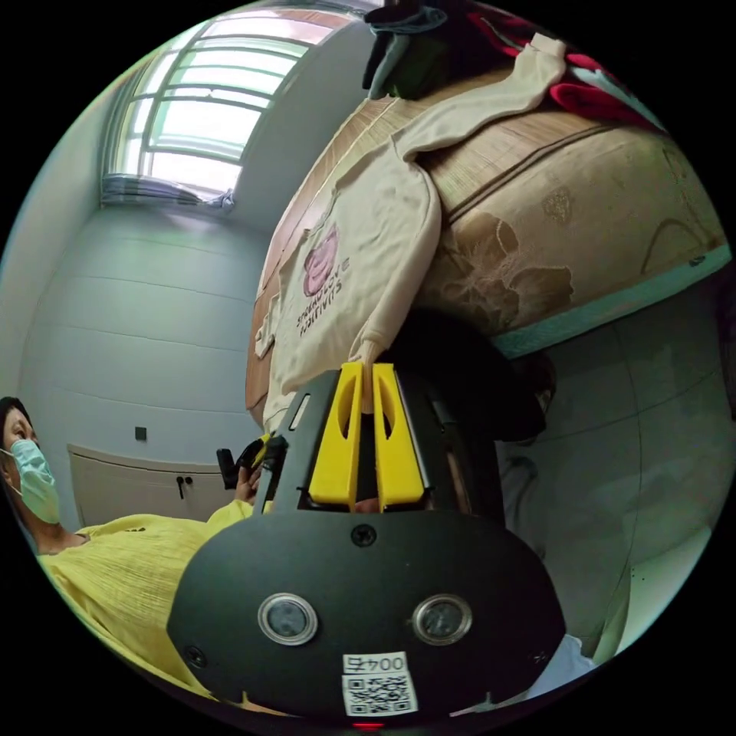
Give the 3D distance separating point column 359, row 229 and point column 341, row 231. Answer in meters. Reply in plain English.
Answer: The Euclidean distance from point column 359, row 229 to point column 341, row 231 measures 0.081 meters.
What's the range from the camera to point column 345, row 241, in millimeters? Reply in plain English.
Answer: From the viewpoint of this photo, point column 345, row 241 is 365 millimeters away.
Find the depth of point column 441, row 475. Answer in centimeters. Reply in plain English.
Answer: Point column 441, row 475 appears at a camera distance of 6.4 centimeters.
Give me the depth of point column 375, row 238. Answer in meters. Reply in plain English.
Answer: The distance between the lens and point column 375, row 238 is 0.284 meters.
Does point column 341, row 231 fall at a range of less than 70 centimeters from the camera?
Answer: yes
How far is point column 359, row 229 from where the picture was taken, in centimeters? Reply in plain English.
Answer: Point column 359, row 229 has a depth from the camera of 33.0 centimeters.
